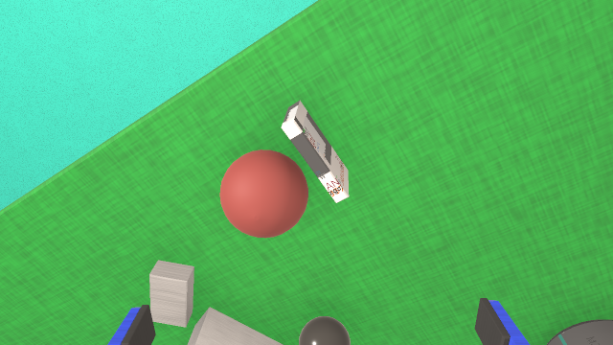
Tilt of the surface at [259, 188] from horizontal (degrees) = 37
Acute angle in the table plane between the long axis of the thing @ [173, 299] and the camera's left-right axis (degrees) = 81
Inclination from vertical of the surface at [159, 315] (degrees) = 90
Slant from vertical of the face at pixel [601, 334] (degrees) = 0
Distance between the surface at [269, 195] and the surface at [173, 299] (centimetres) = 15.5
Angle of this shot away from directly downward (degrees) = 28
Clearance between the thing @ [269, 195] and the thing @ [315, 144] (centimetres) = 1.0
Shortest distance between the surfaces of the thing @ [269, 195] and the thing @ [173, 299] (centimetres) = 8.4
